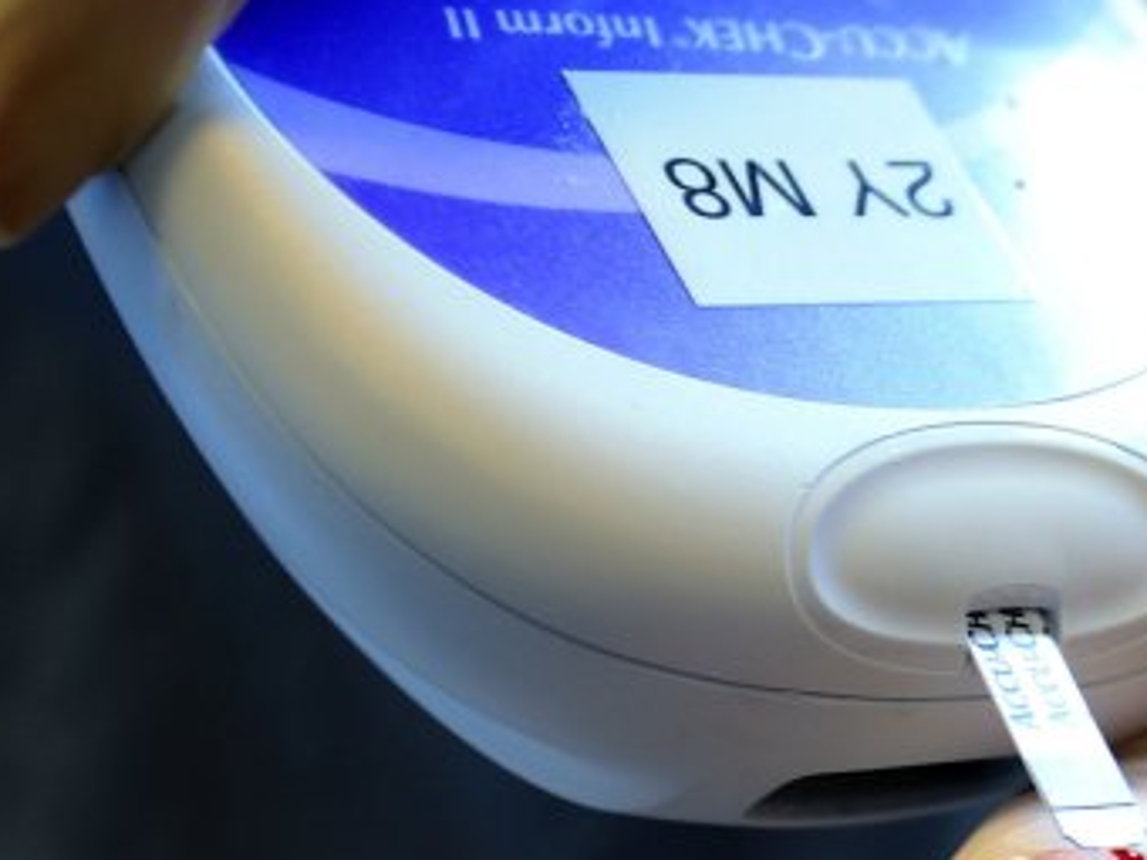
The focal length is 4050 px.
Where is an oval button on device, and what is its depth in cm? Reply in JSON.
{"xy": [993, 541], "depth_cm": 29.3}
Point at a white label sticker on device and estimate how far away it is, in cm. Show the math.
Pixel: (801, 190)
Edges: (581, 109), (1013, 258)
Size in pixels = √((1013 - 581)² + (258 - 109)²) = 457 px
Physical size ≈ 3.5 cm
Distance from the camera = focal length × physical size / size in pixels = 4050 × 3.5 / 457 = 31.0 cm
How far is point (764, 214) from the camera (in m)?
0.308
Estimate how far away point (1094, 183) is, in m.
0.324
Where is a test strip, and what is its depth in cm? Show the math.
Pixel: (1054, 730)
Edges: (990, 612), (1118, 848)
Size in pixels = √((1118 - 990)² + (848 - 612)²) = 268 px
Physical size ≈ 1.9 cm
Distance from the camera = focal length × physical size / size in pixels = 4050 × 1.9 / 268 = 28.7 cm
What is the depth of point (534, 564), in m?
0.283
